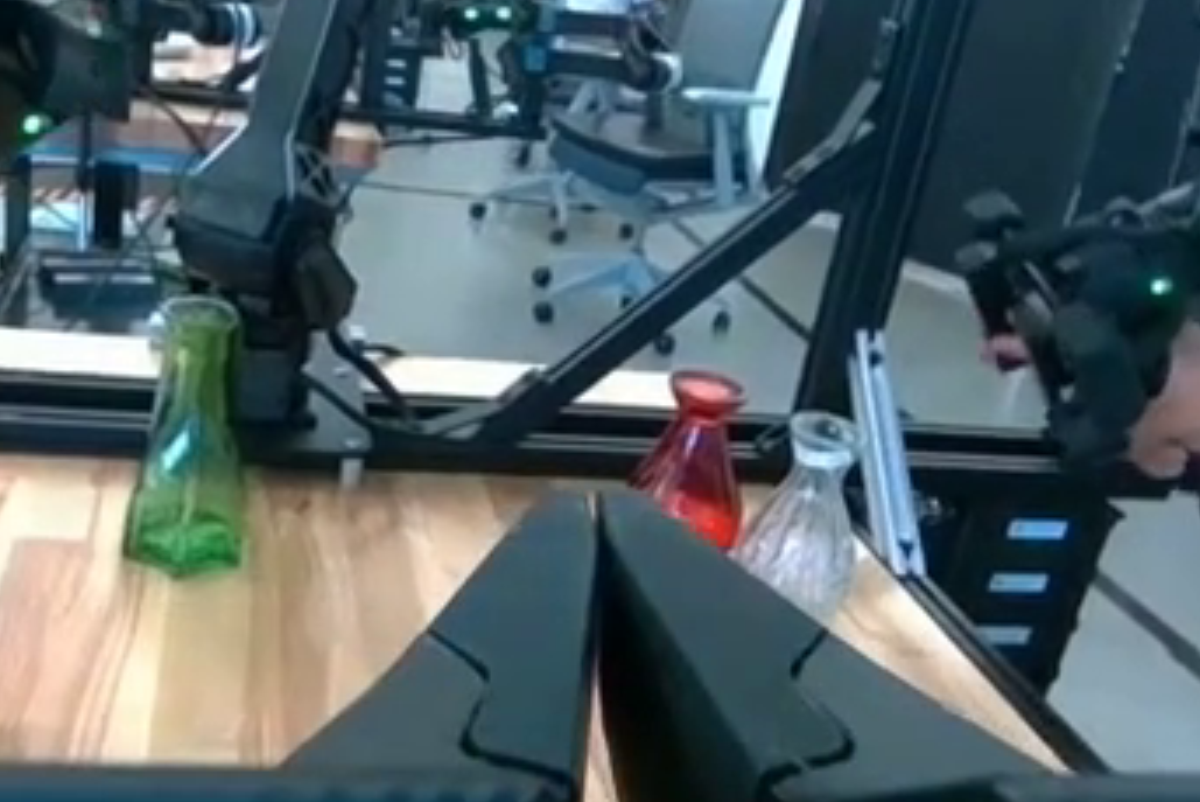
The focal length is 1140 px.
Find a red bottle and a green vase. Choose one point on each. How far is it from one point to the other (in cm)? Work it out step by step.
Red bottle: pixel (683, 474), depth ≈ 62.8 cm
Green vase: pixel (187, 513), depth ≈ 56.4 cm
Offset in the image plane ≈ 25.8 cm
Depth offset = 62.8 − 56.4 = 6.4 cm
Straight-line distance = √(offset in the image plane² + depth offset²) = √(25.8² + 6.4²) = 26.6 cm
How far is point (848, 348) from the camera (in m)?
0.710
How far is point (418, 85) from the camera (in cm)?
207.9
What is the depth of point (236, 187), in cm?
61.7
